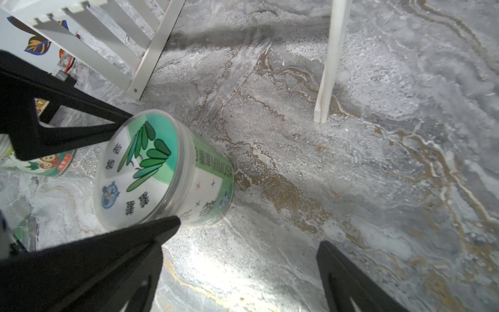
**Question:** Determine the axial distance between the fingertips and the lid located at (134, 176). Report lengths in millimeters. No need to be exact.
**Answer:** About 31mm

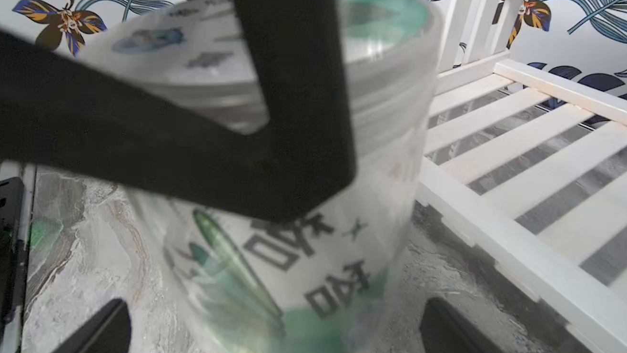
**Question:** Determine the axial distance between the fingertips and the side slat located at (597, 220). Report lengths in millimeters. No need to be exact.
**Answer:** About 82mm

